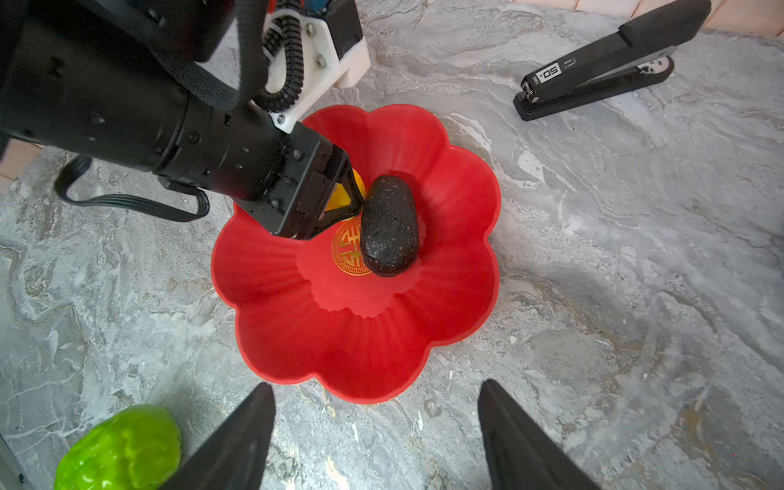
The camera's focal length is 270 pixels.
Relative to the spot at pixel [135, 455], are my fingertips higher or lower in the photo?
In the photo, the fingertips appear higher than the spot at pixel [135, 455].
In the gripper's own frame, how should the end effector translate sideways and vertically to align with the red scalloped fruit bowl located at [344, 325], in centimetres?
Move the gripper 2.4 cm to the left and 9.0 cm down.
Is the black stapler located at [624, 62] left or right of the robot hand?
I'd say right.
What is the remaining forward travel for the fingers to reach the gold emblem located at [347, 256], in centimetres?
Close to 18.1 cm.
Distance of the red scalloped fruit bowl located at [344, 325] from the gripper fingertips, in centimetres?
My estimate: 15.9 cm.
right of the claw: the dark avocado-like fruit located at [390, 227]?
Yes
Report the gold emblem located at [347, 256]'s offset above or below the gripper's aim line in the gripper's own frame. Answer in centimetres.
The gripper's vertical error to the gold emblem located at [347, 256], expressed in its own frame, is 5.2 cm down.
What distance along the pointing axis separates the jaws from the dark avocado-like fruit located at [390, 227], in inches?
5.6 in.
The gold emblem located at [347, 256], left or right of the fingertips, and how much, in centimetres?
Best guess: 2.4 cm to the left.
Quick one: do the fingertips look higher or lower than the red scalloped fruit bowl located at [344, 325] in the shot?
In the shot, the fingertips appear lower than the red scalloped fruit bowl located at [344, 325].
